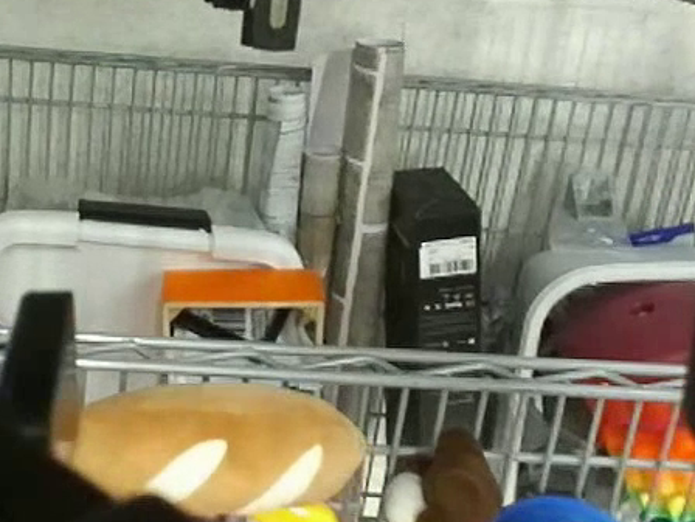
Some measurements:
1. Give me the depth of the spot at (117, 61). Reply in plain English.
Its depth is about 1.096m.
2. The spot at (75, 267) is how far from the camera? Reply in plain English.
I'd estimate 0.963m.
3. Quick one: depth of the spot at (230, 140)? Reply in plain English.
The depth is 1.155m.
